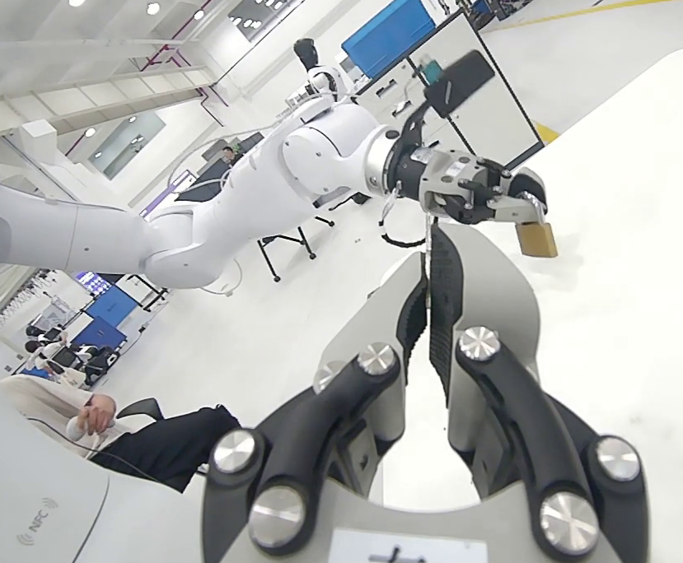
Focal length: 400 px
Relative to the camera, is the small padlock at (538, 239) nearer than pixel (598, 385)? Reply YES or NO.
NO
Relative to the camera, is pixel (597, 265) nearer than pixel (513, 143)? Reply YES or NO.
YES
Relative to the camera, is pixel (512, 360) nearer than pixel (558, 109)? Reply YES or NO.
YES
Relative to the camera, is pixel (236, 45) nearer than pixel (531, 278)? Reply YES or NO.
NO
Please estimate how far pixel (597, 265) lies from the small padlock at (538, 239). I need it in centimeters. Leave out the unit.
6
Based on this photo, what's the distance between pixel (512, 360) and pixel (236, 45)? I need it in centimeters. Leave out the unit.
680
Kindly provide the distance between pixel (558, 109) and pixel (513, 143). I need it in centimeters. Leave out the unit.
79
